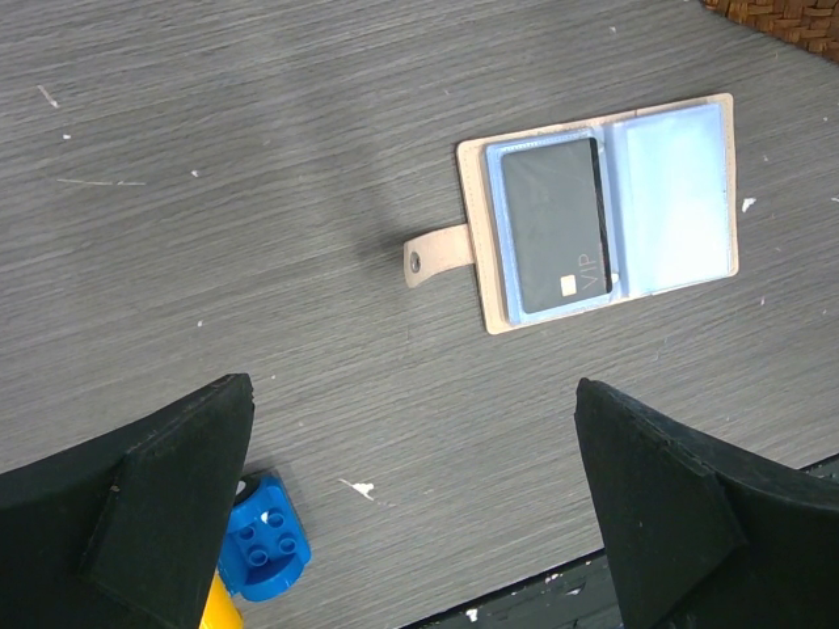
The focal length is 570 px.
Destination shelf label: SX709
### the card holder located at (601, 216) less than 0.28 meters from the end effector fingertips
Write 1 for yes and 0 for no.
1

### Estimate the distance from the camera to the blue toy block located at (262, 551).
Roughly 0.289 meters

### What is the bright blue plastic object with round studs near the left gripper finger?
It is a blue toy building piece that looks like part of a toy vehicle.

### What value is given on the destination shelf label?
The destination shelf label reads SX709.

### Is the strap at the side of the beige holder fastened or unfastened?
The strap is unfastened and sticks out to the side.

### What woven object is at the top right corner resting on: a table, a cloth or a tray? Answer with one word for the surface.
Table

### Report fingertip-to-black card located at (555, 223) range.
Roughly 0.182 meters

